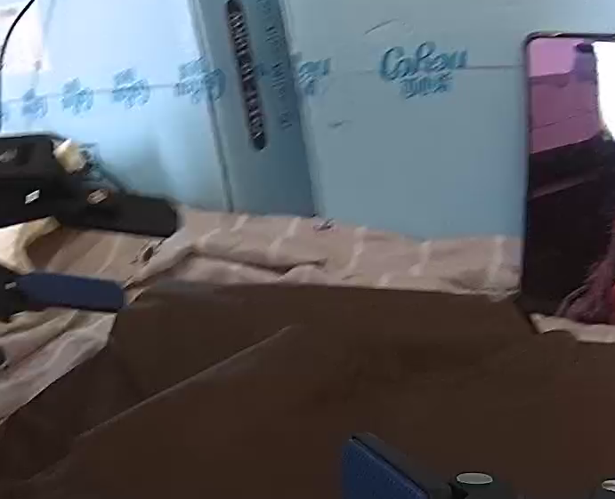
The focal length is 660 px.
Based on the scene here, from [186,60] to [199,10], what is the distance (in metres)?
0.041

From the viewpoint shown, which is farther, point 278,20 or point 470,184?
point 278,20

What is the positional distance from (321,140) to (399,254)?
89mm

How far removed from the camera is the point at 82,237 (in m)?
0.485

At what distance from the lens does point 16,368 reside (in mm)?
363

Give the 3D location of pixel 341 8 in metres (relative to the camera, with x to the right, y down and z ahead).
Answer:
(0.026, -0.146, 0.389)

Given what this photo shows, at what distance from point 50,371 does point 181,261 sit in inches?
4.56

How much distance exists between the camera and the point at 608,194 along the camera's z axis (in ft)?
1.096

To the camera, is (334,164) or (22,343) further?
(334,164)

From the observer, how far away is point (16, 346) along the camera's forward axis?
14.74 inches

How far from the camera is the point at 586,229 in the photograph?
1.125 ft

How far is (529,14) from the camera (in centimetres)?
34.6

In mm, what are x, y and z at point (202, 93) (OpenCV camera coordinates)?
(-75, -116, 479)

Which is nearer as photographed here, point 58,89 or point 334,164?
point 334,164

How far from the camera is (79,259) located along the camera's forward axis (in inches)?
18.47

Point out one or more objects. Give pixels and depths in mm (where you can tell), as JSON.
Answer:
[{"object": "phone", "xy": [590, 181], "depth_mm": 339}, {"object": "brown garment", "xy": [350, 404]}]

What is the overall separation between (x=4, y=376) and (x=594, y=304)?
0.340 metres

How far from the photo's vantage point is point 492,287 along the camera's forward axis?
0.377 meters
